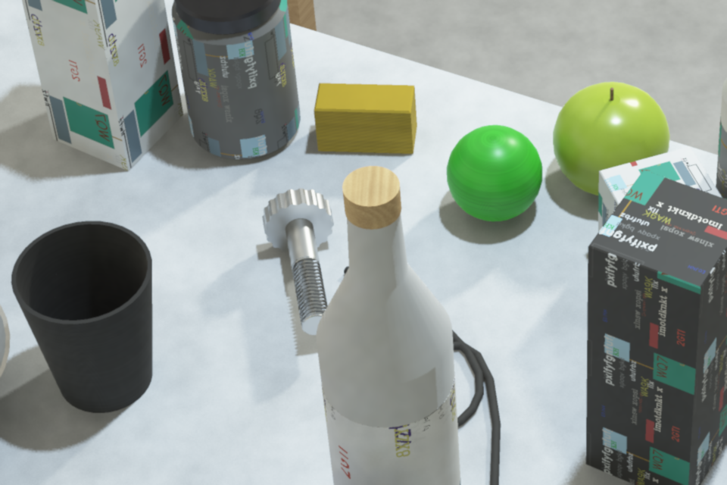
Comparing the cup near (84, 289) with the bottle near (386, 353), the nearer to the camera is the bottle.
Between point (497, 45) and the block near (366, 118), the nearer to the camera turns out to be the block near (366, 118).
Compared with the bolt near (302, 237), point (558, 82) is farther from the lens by one hundred fifty-four centimetres.
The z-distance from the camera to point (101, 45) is one hundred fifty-three centimetres.
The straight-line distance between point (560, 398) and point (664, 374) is fifteen centimetres.
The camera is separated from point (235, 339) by one hundred forty-nine centimetres.
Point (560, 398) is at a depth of one hundred forty-four centimetres.
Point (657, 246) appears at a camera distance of one hundred twenty-five centimetres.
